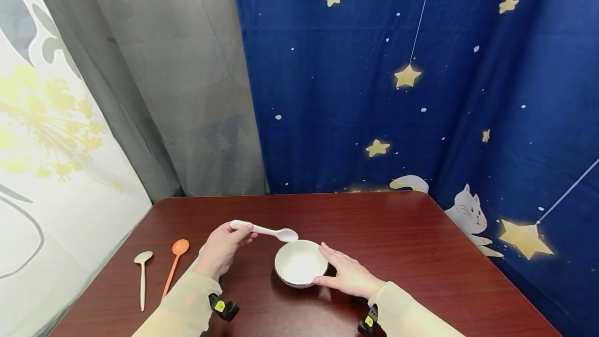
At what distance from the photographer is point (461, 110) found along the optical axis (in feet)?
2.175

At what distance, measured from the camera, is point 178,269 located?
545 millimetres

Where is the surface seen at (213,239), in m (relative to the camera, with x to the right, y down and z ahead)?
(-0.178, 0.154, 0.428)

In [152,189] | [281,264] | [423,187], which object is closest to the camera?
[281,264]

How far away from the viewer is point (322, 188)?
82.2 centimetres

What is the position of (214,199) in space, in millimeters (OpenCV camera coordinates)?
(-332, 127, 807)

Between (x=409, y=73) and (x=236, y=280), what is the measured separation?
0.727 metres

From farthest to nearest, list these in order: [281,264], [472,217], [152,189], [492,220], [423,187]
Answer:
1. [423,187]
2. [152,189]
3. [472,217]
4. [492,220]
5. [281,264]

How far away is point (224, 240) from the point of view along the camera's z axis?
1.398ft

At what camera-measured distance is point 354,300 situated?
19.22 inches

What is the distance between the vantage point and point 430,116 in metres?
0.673

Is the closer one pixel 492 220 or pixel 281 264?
pixel 281 264

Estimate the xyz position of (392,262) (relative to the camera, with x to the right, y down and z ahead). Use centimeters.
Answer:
(22.4, 26.9, 56.7)

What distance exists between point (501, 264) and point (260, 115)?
769 millimetres

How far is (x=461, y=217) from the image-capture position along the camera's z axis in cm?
69.2

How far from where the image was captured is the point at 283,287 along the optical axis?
509mm

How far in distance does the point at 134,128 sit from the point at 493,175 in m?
1.019

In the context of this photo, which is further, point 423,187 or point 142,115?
point 423,187

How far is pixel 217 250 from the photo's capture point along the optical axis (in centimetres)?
40.8

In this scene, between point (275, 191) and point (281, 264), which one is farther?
point (275, 191)

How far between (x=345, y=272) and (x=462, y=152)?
545mm

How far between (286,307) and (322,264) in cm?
12.3

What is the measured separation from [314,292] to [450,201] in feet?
1.857
